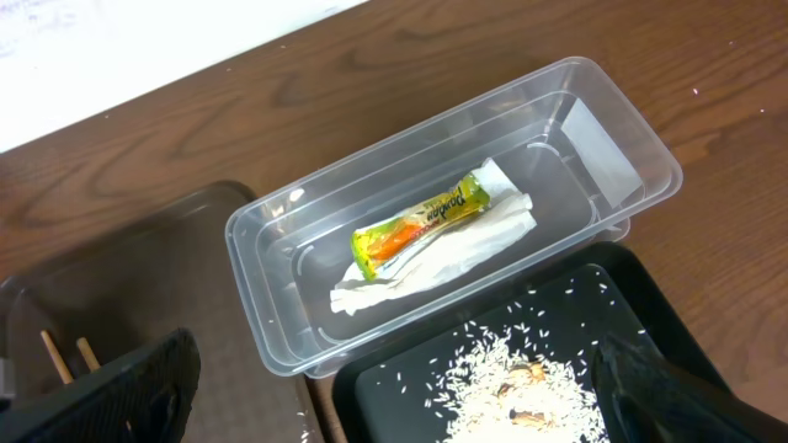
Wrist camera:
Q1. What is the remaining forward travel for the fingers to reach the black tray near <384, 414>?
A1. 16.9 cm.

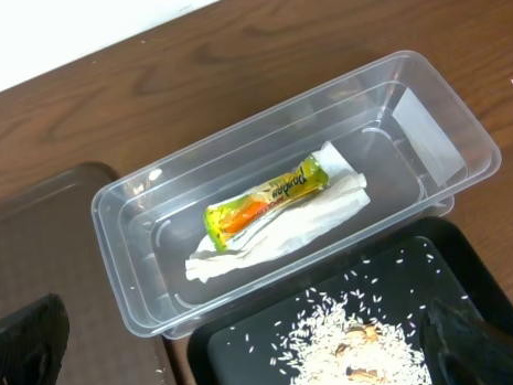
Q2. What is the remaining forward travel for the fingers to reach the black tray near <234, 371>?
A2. 16.9 cm.

